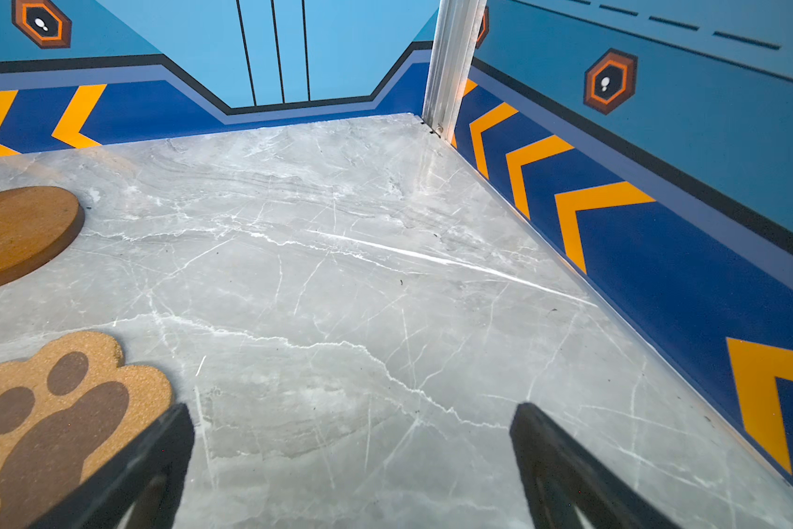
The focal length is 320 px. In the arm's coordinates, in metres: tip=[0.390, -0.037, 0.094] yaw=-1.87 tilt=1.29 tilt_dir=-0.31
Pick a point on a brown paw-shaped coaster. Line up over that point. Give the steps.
Brown paw-shaped coaster: pixel (32, 422)
Where the gripper would land: (348, 489)
Error right in the picture: about -0.161 m
Error up in the picture: about 0.025 m
Picture right, in the arm's axes = (cos(yaw), sin(yaw)) = (cos(-1.87), sin(-1.87)) = (-0.295, -0.956)
Picture up, in the arm's axes = (-sin(yaw), cos(yaw)) = (0.956, -0.295)
Move = error right * picture right + error up * picture up = -0.161 * (-0.295, -0.956) + 0.025 * (0.956, -0.295) = (0.071, 0.147) m
Goal = tip + move = (0.390, -0.037) + (0.071, 0.147) = (0.461, 0.110) m
Distance to move = sqrt(0.071^2 + 0.147^2) = 0.163 m
Lined up to begin with (within 0.02 m)? 0.163 >= 0.02, so no
